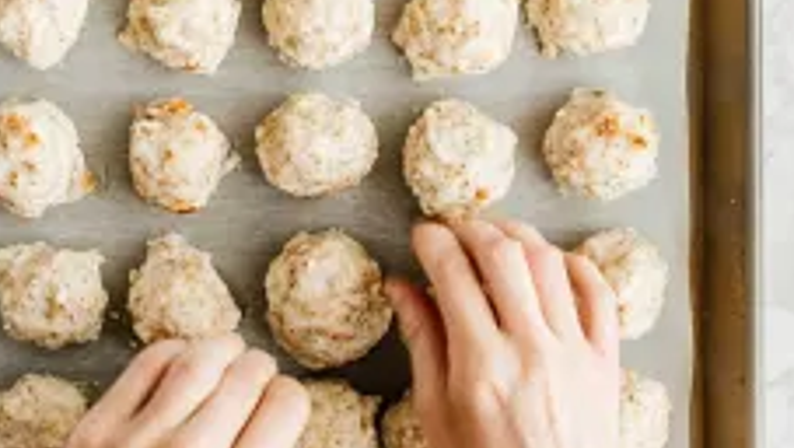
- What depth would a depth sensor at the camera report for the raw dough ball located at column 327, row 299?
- around 1.096 meters
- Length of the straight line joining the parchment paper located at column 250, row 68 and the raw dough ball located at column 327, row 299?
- around 0.100 meters
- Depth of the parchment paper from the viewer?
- around 1.125 meters
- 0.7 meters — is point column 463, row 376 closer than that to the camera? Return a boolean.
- false
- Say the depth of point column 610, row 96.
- around 1.116 meters
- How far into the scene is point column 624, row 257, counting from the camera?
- around 1.103 meters
